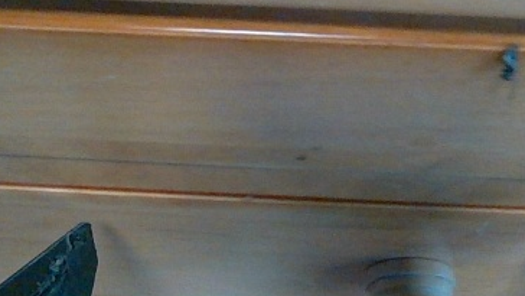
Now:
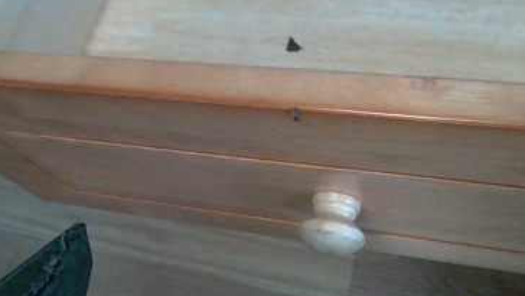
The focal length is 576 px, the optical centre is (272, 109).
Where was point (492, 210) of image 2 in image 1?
out of view
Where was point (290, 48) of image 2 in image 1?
out of view
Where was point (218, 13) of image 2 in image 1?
out of view
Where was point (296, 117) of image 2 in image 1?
moved
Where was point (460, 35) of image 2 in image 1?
out of view
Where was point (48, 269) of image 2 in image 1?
on the gripper
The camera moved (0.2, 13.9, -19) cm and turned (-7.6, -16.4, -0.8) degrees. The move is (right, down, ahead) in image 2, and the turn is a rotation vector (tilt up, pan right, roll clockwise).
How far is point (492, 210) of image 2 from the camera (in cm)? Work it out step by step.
Same point in image 1: out of view, so can't triangulate
Estimated depth ≈ 19.8 cm
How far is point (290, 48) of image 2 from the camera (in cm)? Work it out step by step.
Same point in image 1: out of view, so can't triangulate
Estimated depth ≈ 31.1 cm
